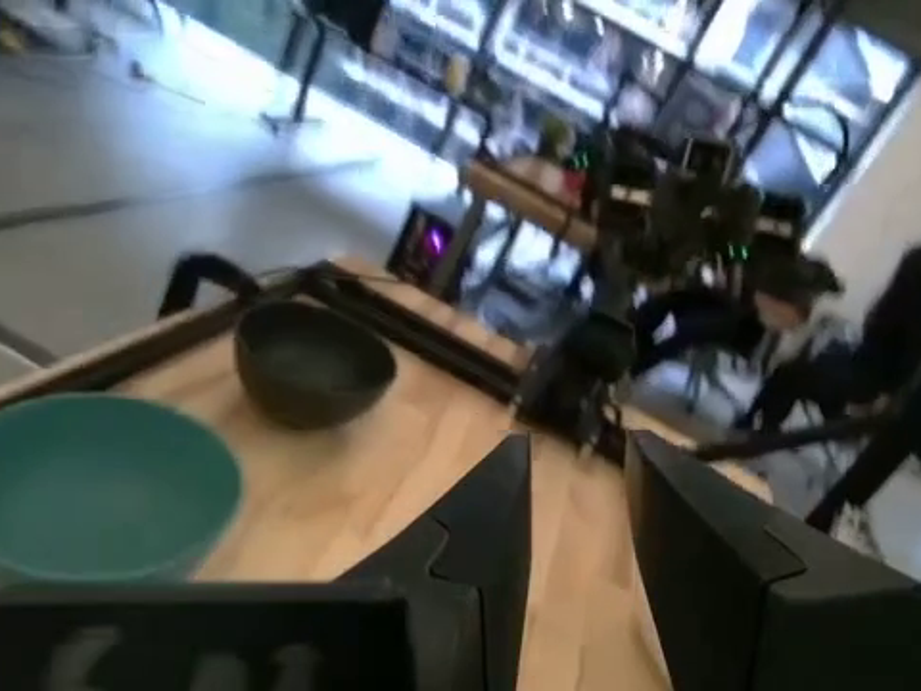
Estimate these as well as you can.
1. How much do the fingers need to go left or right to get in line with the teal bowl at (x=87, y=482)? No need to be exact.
left 0.29 m
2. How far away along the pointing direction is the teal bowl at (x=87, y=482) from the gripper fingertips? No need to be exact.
approx. 0.25 m
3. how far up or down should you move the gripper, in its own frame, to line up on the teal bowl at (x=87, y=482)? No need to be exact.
down 0.16 m
